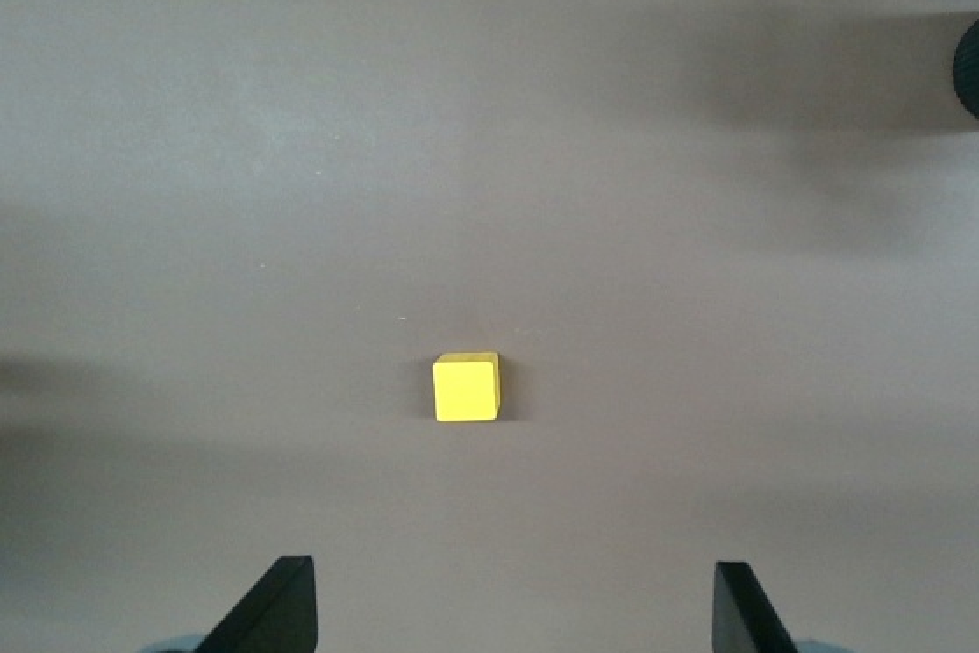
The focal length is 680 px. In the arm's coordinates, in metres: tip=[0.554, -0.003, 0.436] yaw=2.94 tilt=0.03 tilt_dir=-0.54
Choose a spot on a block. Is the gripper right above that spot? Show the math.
Block: at (465, 376)
Spot straight below the gripper: (565, 346)
Error right in the image ~ -0.078 m
Error up in the image ~ -0.016 m
Image right, in the arm's axes = (cos(yaw), sin(yaw)) = (cos(2.94), sin(2.94)) = (-0.980, 0.200)
Image up, in the arm's axes = (-sin(yaw), cos(yaw)) = (-0.200, -0.980)
Move = error right * image right + error up * image up = -0.078 * (-0.980, 0.200) + (-0.016) * (-0.200, -0.980) = (0.080, 0.000) m
Goal = tip + move = (0.554, -0.003) + (0.080, 0.000) = (0.634, -0.003) m
Distance to move = sqrt(0.080**2 + 0.000**2) = 0.080 m
Lined up (within 0.02 m)? 0.080 >= 0.02, so no
